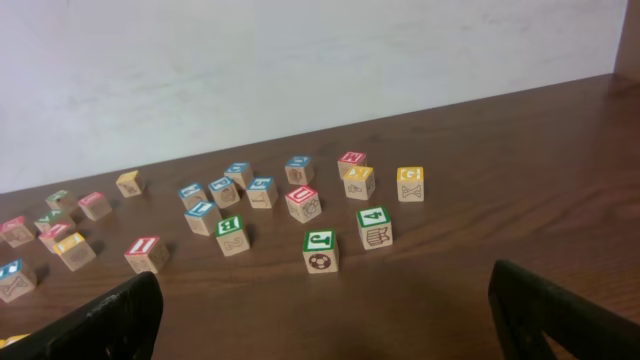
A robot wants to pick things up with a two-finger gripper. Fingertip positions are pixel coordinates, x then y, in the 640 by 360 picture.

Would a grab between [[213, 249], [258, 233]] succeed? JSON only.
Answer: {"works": true}

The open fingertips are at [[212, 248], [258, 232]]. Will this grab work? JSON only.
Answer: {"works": true}

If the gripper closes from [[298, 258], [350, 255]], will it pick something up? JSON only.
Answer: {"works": true}

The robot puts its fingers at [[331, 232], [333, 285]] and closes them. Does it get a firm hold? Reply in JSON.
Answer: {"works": true}

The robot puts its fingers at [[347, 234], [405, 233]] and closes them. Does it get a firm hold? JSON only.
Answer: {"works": true}

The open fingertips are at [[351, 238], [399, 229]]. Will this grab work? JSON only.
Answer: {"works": true}

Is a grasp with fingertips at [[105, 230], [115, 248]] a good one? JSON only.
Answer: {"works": false, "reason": "misses"}

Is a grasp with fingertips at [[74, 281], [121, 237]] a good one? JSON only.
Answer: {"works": false, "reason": "misses"}

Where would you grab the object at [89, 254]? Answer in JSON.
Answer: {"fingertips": [[58, 267], [98, 244]]}

